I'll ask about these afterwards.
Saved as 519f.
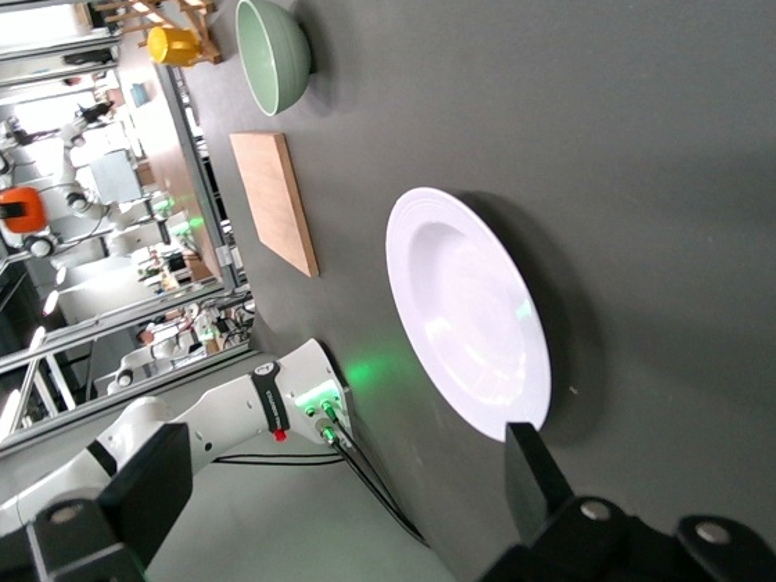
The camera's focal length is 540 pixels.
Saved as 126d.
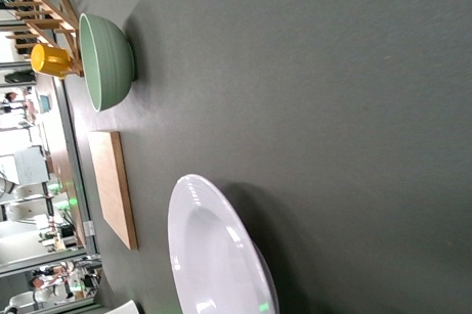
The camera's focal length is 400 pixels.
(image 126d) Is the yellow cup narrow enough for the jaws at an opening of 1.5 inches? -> nope
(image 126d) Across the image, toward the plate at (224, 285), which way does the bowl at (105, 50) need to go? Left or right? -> right
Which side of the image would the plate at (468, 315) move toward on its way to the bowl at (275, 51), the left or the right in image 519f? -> left
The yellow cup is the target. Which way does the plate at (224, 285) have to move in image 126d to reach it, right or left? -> left
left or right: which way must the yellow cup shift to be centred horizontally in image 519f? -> right
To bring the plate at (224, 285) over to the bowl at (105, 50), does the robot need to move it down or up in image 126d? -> up
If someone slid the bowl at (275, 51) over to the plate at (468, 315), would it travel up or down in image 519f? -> down
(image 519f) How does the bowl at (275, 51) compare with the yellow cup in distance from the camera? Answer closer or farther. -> closer
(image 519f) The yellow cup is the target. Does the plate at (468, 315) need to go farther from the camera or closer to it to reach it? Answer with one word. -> farther
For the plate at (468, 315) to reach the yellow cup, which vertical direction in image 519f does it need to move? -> up
